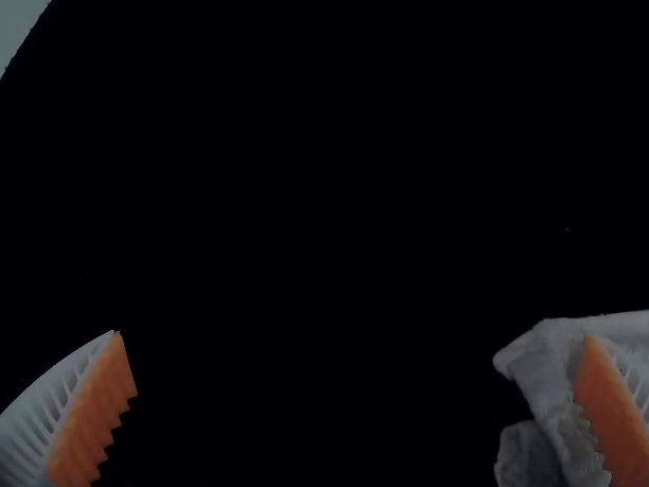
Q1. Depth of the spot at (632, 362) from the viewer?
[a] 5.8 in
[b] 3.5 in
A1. [b]

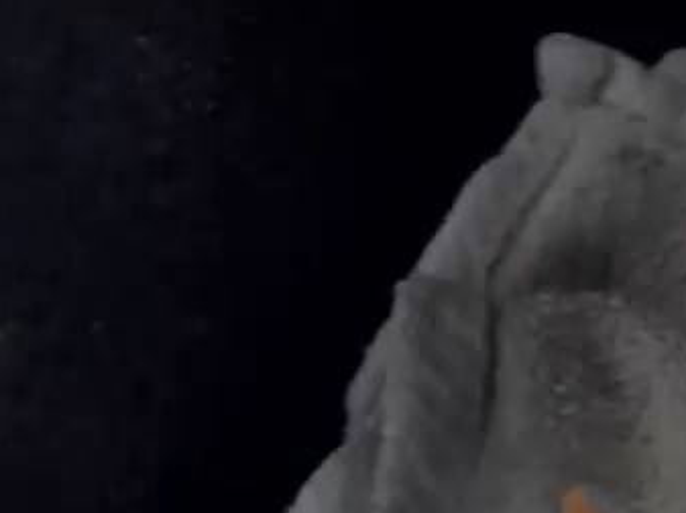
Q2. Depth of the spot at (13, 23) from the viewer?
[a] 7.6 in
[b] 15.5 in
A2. [b]

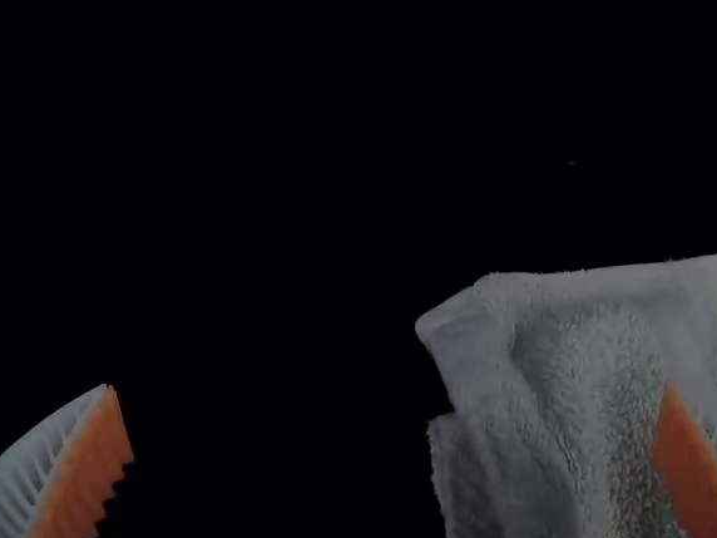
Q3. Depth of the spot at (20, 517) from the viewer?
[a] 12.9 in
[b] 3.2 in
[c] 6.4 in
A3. [b]

